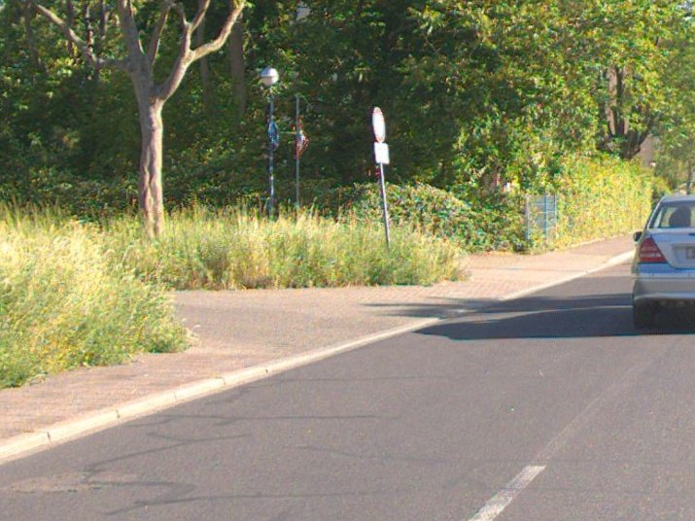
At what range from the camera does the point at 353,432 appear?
34.8 feet

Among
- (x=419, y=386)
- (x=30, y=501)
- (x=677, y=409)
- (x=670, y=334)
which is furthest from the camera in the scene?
(x=670, y=334)

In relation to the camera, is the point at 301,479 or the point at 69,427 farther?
the point at 69,427

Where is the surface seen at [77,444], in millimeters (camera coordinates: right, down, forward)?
(-1779, 1162, 10968)

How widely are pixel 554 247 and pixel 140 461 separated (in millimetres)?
30989

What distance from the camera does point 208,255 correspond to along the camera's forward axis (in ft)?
89.3

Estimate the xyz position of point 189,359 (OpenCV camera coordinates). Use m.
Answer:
(-1.55, 0.93, 16.12)

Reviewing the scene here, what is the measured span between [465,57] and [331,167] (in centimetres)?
400

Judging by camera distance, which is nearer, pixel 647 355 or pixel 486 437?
pixel 486 437

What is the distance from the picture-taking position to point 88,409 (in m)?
12.2

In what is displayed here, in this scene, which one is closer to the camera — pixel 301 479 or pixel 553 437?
pixel 301 479

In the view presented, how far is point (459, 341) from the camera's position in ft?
56.6

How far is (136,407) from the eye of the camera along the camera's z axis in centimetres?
1226

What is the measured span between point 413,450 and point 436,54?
25973 mm

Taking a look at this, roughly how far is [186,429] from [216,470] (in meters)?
1.98

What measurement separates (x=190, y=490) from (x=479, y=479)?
158 cm

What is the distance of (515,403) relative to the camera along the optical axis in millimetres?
11645

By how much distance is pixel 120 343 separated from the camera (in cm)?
1508

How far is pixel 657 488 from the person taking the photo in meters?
8.09

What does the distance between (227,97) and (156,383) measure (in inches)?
1038

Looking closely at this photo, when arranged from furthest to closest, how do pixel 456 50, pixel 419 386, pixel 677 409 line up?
1. pixel 456 50
2. pixel 419 386
3. pixel 677 409

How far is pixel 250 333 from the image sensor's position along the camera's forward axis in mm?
19431

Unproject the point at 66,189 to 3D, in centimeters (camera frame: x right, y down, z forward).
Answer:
(-624, -156, 3654)
